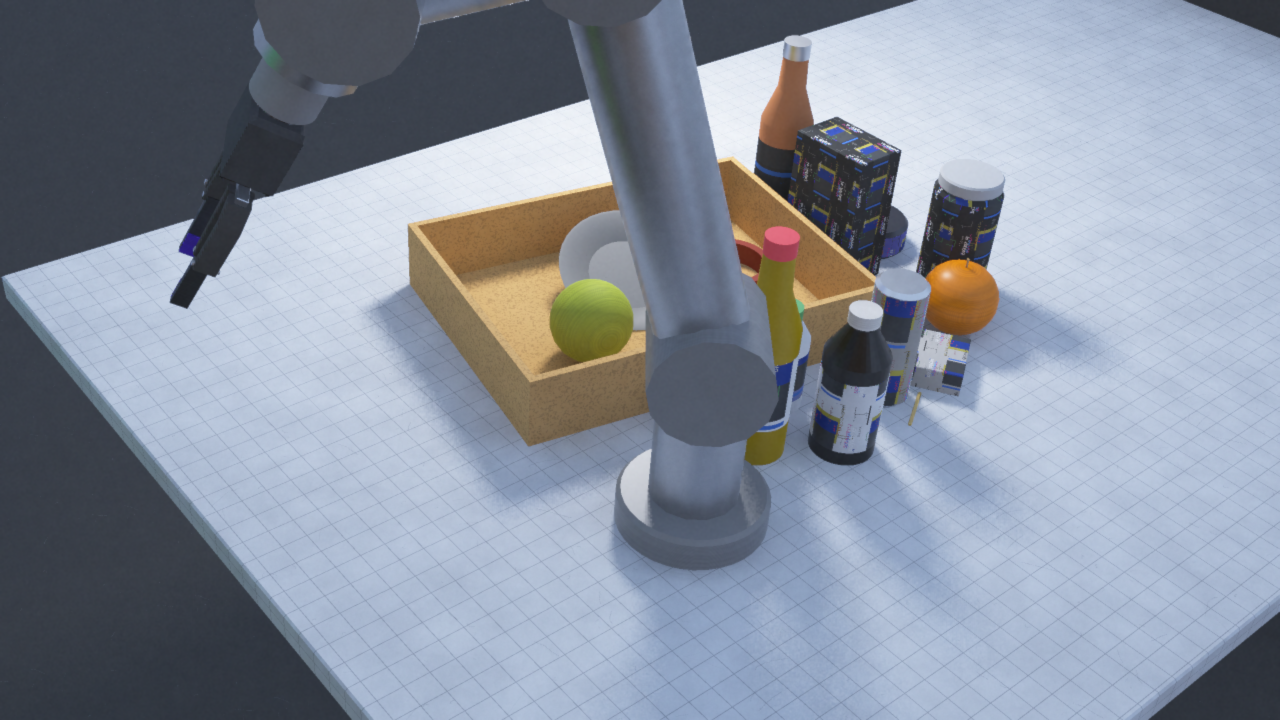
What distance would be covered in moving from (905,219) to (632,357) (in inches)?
18.61

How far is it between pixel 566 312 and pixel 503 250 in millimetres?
205

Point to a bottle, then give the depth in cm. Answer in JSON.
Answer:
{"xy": [851, 388], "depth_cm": 129.9}

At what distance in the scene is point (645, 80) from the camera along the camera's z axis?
3.244 ft

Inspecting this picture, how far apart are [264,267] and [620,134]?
2.197 ft

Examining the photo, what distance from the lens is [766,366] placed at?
3.641ft

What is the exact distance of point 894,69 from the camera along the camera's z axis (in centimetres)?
208.3

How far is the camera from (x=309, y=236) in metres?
1.61

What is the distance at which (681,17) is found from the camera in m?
0.99

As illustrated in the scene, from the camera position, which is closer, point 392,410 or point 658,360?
point 658,360

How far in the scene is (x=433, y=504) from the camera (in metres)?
1.27

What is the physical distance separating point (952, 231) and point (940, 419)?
0.757 ft

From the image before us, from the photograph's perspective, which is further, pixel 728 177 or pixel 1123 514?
pixel 728 177

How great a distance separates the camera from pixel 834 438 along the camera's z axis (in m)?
1.34

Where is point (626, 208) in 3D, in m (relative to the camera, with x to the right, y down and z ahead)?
(-0.010, -0.112, 1.065)

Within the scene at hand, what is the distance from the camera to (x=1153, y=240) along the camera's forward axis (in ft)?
5.68

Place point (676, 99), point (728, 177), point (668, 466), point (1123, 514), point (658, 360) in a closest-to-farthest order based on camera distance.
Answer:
point (676, 99) → point (658, 360) → point (668, 466) → point (1123, 514) → point (728, 177)

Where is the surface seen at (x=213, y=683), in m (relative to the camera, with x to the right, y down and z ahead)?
(-0.614, 0.466, 2.081)
